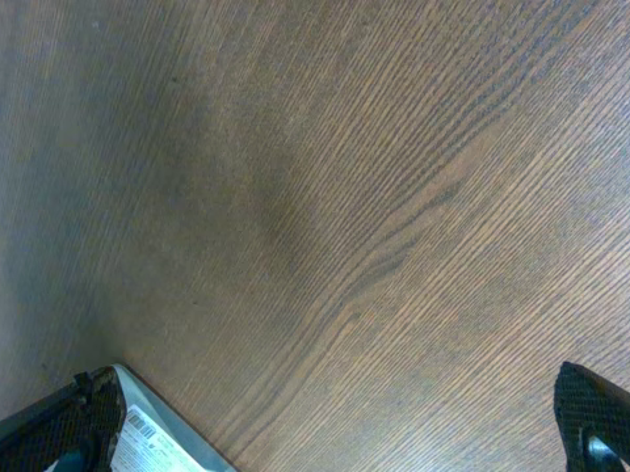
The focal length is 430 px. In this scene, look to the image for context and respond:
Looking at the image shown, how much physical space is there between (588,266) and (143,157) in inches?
11.05

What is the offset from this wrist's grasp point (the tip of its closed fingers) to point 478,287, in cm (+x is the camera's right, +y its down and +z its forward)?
(8.7, -0.6, 13.6)

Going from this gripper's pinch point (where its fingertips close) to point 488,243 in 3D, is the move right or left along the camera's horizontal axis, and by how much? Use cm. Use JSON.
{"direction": "right", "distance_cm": 9.0}

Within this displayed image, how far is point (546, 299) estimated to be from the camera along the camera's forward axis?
218 millimetres

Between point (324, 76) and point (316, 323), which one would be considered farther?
point (316, 323)

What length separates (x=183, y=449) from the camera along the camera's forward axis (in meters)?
0.32

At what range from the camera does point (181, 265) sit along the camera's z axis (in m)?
0.31

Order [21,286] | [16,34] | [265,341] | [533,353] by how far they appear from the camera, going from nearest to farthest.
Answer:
[533,353]
[265,341]
[16,34]
[21,286]

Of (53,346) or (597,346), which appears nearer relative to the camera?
(597,346)

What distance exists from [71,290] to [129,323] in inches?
2.52

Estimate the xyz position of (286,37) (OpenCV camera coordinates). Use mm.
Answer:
(-16, -112, 239)

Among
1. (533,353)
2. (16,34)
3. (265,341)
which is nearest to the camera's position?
(533,353)

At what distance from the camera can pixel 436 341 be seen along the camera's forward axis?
247 mm

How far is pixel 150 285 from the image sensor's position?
0.33 m

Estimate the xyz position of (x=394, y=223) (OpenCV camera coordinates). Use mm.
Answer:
(45, -7, 240)

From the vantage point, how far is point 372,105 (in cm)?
22.9

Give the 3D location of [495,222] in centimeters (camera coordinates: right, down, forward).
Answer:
(9.5, -0.7, 21.9)

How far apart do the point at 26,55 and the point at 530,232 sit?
0.37 meters

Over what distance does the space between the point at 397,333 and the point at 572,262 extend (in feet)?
0.34

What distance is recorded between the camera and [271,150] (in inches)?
10.20

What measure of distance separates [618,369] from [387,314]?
0.12 meters

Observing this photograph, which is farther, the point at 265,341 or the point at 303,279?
the point at 265,341

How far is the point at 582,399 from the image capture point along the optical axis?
79 mm

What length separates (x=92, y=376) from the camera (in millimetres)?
89

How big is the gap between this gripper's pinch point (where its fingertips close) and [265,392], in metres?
0.23

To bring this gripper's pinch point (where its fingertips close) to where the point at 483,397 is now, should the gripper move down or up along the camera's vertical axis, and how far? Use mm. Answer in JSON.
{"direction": "down", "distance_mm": 60}

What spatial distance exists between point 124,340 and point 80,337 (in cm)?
5.2
